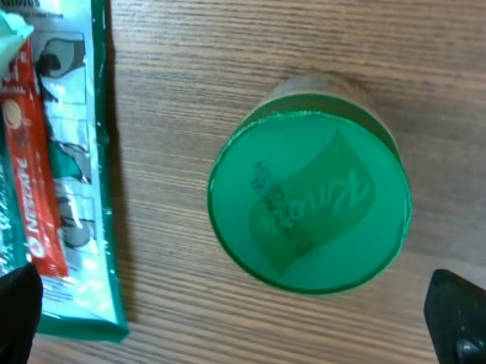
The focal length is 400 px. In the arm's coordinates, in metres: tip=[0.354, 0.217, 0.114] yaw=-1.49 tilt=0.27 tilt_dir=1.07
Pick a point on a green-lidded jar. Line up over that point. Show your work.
Green-lidded jar: pixel (309, 198)
Where the gripper would land: (260, 216)
Gap right in the image ≈ 0.016 m
Gap up in the image ≈ 0.008 m
Image right, in the arm's axes = (cos(yaw), sin(yaw)) = (cos(-1.49), sin(-1.49)) = (0.081, -0.997)
Image up, in the arm's axes = (-sin(yaw), cos(yaw)) = (0.997, 0.081)
Move = gap right × image right + gap up × image up = 0.016 × (0.081, -0.997) + 0.008 × (0.997, 0.081) = (0.009, -0.015) m
Target = tip + move = (0.354, 0.217) + (0.009, -0.015) = (0.363, 0.202) m
Distance to move = √(0.009² + (-0.015)²) = 0.017 m
Lined up before the move (within 0.02 m)? 0.017 < 0.02, so yes
